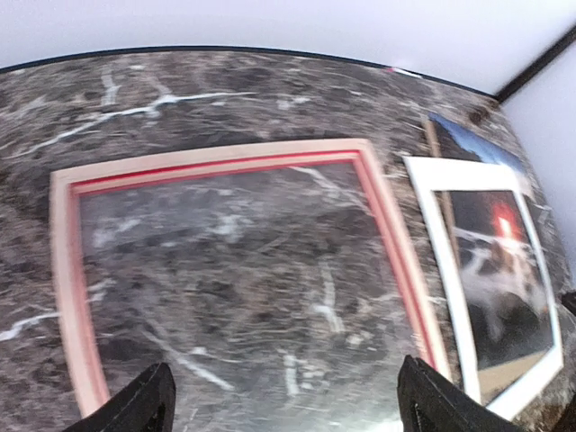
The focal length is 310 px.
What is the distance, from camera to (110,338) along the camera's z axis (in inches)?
8.25

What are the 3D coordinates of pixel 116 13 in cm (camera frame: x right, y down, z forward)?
(-19.6, -24.4, 27.9)

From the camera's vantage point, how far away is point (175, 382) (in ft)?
0.701

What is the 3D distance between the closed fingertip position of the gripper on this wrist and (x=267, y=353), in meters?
0.165

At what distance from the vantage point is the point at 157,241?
0.825 feet

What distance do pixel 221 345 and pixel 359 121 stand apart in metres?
0.312

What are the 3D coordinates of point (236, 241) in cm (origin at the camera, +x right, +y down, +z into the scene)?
(-3.9, 2.2, 27.4)

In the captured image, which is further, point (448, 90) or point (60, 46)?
point (448, 90)

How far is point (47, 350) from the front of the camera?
0.186m

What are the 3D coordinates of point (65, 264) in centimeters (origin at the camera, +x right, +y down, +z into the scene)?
(-18.1, 3.9, 21.5)

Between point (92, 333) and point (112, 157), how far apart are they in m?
0.163

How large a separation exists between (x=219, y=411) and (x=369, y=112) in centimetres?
39.3

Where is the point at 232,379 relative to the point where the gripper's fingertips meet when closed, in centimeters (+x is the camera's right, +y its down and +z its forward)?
(-4.2, 7.9, 13.6)

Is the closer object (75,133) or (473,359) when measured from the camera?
(75,133)

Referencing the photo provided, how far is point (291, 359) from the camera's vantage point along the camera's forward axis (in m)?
0.249

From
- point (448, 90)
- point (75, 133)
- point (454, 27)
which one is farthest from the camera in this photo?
point (448, 90)

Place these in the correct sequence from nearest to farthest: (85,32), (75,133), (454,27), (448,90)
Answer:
(75,133)
(85,32)
(454,27)
(448,90)

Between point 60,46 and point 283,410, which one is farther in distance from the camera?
point 60,46

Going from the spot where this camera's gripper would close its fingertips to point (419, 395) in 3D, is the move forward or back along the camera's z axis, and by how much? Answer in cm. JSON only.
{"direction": "back", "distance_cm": 1.8}

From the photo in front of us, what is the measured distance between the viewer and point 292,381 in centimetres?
24.2

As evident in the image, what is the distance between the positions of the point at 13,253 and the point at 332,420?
0.326 m

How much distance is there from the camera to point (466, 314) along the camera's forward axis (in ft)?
1.057

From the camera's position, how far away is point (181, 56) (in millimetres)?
336

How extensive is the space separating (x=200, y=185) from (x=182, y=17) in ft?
0.746

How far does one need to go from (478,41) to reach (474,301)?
485 mm

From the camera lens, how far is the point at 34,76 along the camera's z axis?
26.4 cm

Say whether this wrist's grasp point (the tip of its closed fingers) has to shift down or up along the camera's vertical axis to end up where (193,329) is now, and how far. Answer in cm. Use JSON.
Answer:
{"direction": "down", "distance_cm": 3.8}
